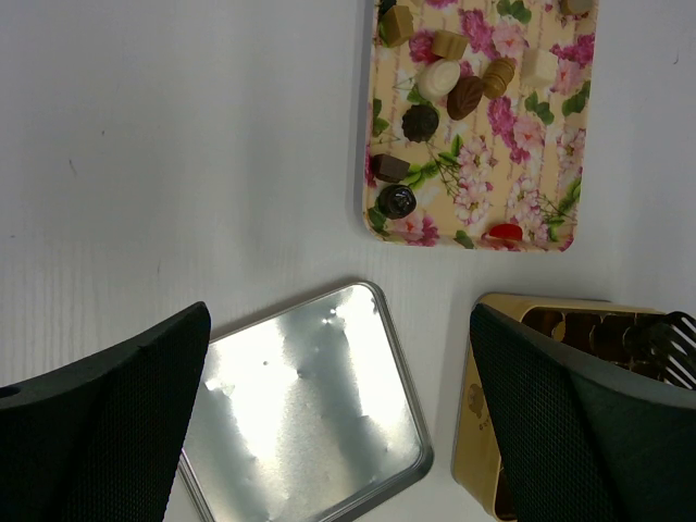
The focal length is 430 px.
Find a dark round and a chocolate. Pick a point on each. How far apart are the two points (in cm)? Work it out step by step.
Dark round: pixel (397, 200), depth ≈ 32.8 cm
Chocolate: pixel (419, 122), depth ≈ 33.4 cm
Offset in the image plane ≈ 6.5 cm
Depth offset = 33.4 - 32.8 = 0.6 cm
Total distance = sqrt(offset in the image plane^2 + depth offset^2) = sqrt(6.5^2 + 0.6^2) = 6.5 cm
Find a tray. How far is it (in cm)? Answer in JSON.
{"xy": [506, 163], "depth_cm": 37.3}
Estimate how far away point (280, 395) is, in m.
0.324
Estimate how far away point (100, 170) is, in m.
0.272
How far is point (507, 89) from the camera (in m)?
0.367
